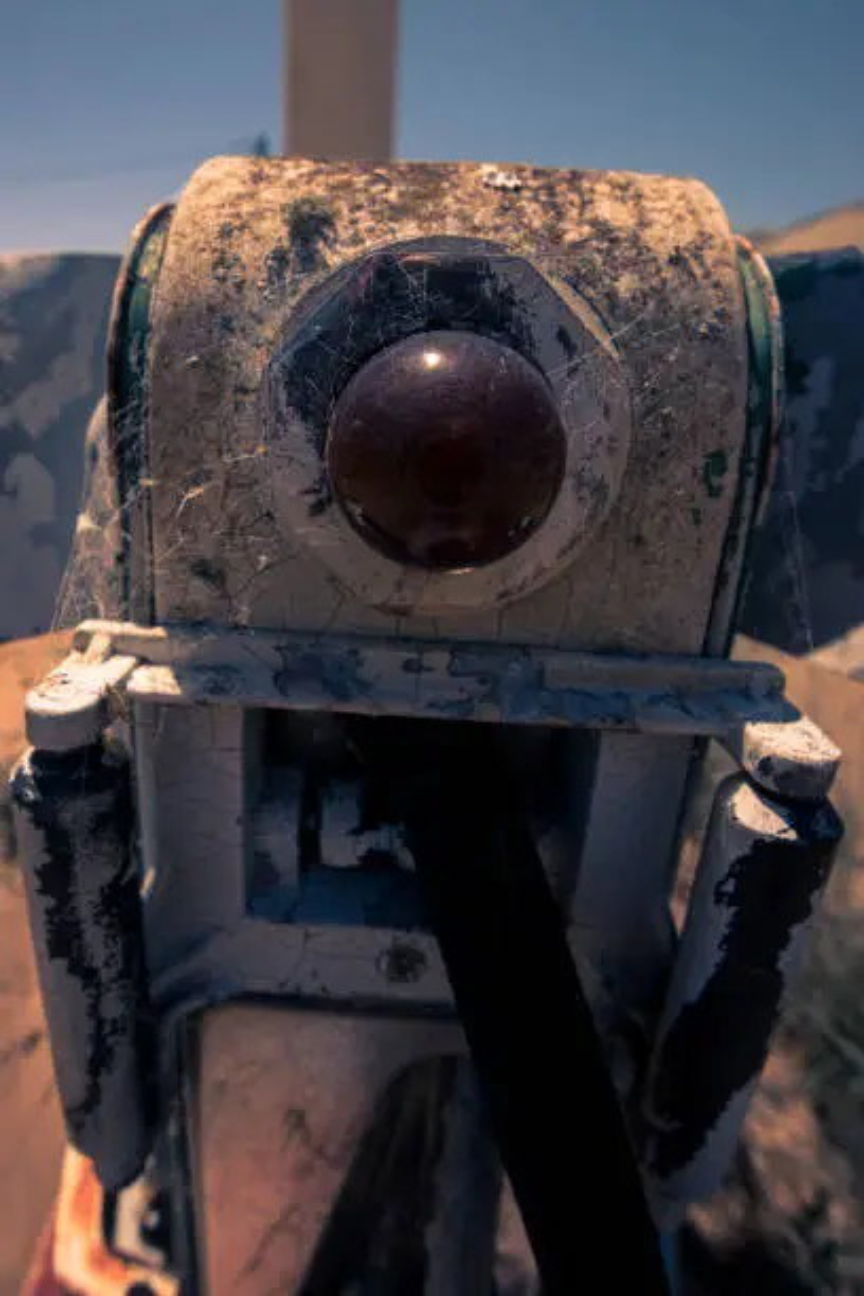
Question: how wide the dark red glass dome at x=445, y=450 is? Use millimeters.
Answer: ~60 millimeters

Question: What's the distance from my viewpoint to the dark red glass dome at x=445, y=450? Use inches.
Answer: ~10.8 inches

